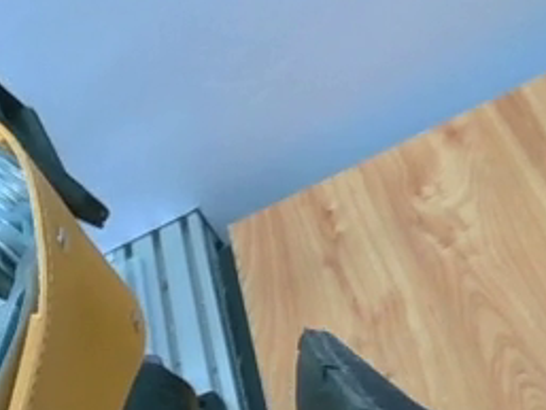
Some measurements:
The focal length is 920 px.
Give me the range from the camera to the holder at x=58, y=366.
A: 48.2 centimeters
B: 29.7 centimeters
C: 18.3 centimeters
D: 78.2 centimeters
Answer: C
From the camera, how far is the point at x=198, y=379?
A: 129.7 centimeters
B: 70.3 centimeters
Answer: B
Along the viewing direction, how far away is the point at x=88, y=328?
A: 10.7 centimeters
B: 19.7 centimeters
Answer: B
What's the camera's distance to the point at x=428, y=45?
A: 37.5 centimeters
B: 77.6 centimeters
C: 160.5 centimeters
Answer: B
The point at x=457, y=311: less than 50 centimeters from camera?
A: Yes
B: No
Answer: B
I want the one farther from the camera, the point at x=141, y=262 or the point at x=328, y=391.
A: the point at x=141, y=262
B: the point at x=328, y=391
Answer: A
